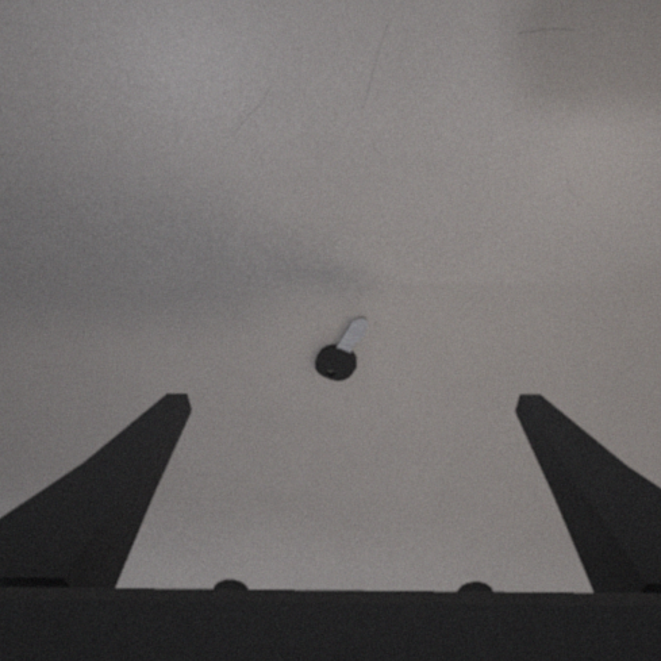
Vertical misalignment, gripper frame, to point 16,33: how much and which way, in mm? Use a full sentence.
=> The TCP, moving up or down in the tool frame to center on point 16,33, needs to go 91 mm up.
how far up or down should you move the gripper, in its own frame, to line up on point 407,223, in mm? Use a full sentence.
=> On the wrist cam picture, point 407,223 is away from where the fingers aim, vertically, by 33 mm up.
Tell me how far the end effector's fingertips are from the key. (Unit: mm) Use a full sentence.
=> Right now, the key is 66 mm from the gripper tips.
Measure the sideways offset of point 16,33 from the jaws. (Unit: mm) Use a full sentence.
=> Taken left-right from the claw, point 16,33 is located 102 mm left.
You're trying to reach point 407,223. Move left or right? Use a full sentence.
=> From the hand's current position, point 407,223 is to the right.
